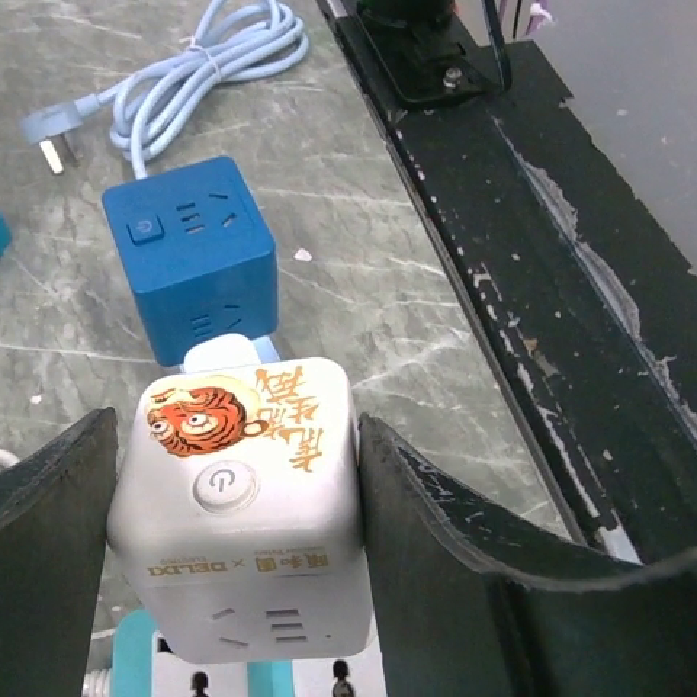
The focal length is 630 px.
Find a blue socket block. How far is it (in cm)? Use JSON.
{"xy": [195, 240], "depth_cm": 24.9}
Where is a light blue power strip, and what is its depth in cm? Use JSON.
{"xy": [127, 659], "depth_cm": 22.2}
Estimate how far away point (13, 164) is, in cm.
40.2
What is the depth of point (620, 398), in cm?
30.0
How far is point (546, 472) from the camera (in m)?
0.284
